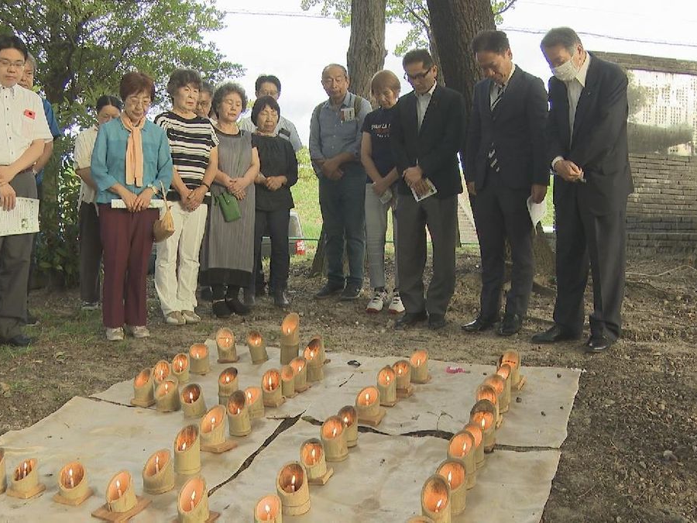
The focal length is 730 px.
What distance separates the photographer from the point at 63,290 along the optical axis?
734cm

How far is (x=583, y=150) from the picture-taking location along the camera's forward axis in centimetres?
461

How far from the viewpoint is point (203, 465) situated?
9.82 feet

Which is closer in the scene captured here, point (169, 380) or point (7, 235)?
point (169, 380)

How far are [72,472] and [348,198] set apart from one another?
4.19 metres

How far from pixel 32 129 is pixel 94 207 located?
138cm

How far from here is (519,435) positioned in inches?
128

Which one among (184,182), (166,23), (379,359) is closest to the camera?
(379,359)

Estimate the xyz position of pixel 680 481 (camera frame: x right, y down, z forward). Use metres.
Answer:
(1.28, 0.85, 2.79)

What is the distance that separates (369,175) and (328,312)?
1268 mm

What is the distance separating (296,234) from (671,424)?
9.50 meters

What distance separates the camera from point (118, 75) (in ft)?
38.8

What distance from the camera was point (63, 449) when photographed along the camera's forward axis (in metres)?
3.22

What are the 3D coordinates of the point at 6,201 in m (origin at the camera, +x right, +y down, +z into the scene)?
(-2.15, -0.38, 4.67)

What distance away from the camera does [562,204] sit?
483cm

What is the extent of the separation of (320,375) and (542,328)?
2167 mm

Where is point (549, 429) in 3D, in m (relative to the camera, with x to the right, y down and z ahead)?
(0.92, 0.77, 3.32)

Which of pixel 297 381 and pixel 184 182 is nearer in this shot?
pixel 297 381

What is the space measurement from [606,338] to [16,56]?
419 cm

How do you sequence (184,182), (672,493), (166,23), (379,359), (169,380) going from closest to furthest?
(672,493) < (169,380) < (379,359) < (184,182) < (166,23)

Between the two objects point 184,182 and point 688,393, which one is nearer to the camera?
point 688,393

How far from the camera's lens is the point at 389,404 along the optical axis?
11.9ft

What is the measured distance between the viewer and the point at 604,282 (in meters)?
4.63
